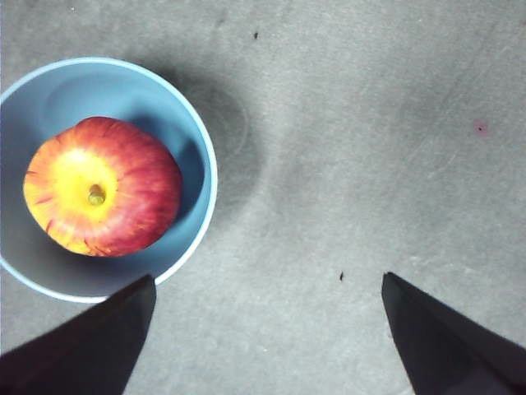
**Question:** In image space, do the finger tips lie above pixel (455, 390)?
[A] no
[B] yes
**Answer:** [B] yes

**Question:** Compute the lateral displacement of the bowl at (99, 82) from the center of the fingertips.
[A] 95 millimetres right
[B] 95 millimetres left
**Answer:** [B] 95 millimetres left

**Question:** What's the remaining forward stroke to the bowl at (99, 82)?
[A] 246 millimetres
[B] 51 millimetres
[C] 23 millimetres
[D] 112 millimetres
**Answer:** [D] 112 millimetres

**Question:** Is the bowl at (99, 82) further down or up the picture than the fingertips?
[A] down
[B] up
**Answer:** [B] up

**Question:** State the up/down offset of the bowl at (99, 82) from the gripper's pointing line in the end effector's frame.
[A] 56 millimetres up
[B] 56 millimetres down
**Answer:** [A] 56 millimetres up

